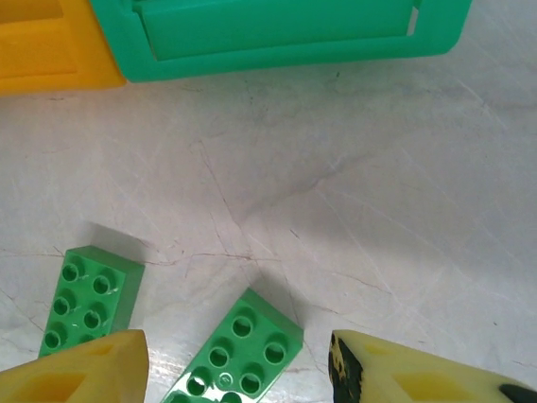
- Moving sideways at a steady speed, the orange bin at (10, 37) would exit the picture quickest by heading which way, right or left? Answer in JSON.
- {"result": "left"}
- Would turning the camera to the right make the orange bin at (10, 37) drift toward the edge of the frame? Answer in JSON.
- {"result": "yes"}
